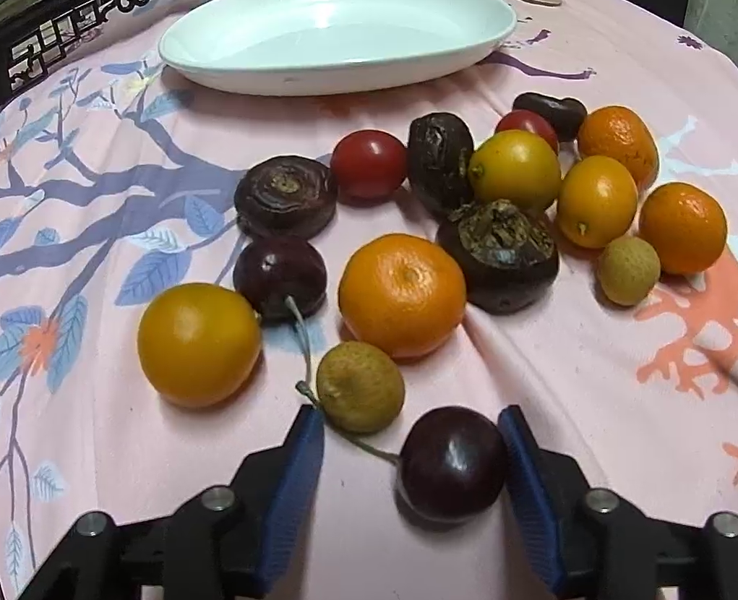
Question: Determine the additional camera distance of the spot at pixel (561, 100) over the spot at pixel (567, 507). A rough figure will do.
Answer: 12 cm

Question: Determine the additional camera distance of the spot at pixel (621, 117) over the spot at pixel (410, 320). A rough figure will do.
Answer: 4 cm

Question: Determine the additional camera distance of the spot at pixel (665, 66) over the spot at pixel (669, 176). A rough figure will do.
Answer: 10 cm

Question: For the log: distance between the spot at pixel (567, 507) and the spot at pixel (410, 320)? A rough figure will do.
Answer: 7 cm

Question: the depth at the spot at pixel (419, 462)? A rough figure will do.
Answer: 10 cm

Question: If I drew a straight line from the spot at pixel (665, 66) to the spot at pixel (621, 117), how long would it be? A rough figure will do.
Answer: 23 cm

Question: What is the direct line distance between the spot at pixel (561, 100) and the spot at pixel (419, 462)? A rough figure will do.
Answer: 18 cm

